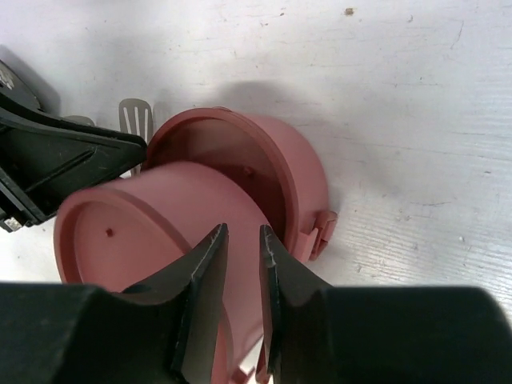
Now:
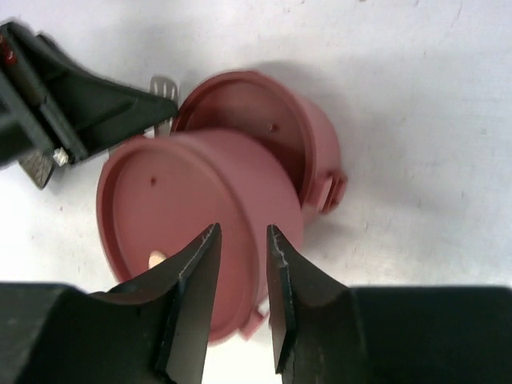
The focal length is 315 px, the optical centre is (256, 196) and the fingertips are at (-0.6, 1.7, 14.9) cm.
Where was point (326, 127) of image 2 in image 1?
[310, 160]
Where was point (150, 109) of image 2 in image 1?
[113, 155]
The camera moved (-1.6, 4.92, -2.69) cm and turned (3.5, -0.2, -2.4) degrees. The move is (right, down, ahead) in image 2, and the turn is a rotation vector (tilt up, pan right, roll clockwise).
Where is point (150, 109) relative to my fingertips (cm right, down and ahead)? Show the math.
Match in image 1: (113, 155)
Lens distortion: small
Corrected for the turn = (113, 155) rotated by (-3.5, 0.2, 2.4) degrees = (117, 169)
Parallax in y = 169 - 109 = 60 px
Pixels from centre = 169 - 196 = -27 px
Depth = (focal length * move down - pixels from centre * move ahead) / parallax = (315 * 4.92 - (-27) * (-2.69)) / 60 = (1549.8 - 72.63) / 60 = 1477.17 / 60 = 24.6 cm
Right of the camera = (x - centre x) * depth / focal length = (150 - 256) * 24.6 / 315 = -8.3 cm
Down from the camera = (y - centre y) * depth / focal length = (109 - 196) * 24.6 / 315 = -6.8 cm
Offset = (right, down, depth) - fingertips = (-8.3, -6.8, 24.6) - (-0.6, 1.7, 14.9) = (-7.7, -8.5, 9.7) cm
Is that point where the fingertips would close? no
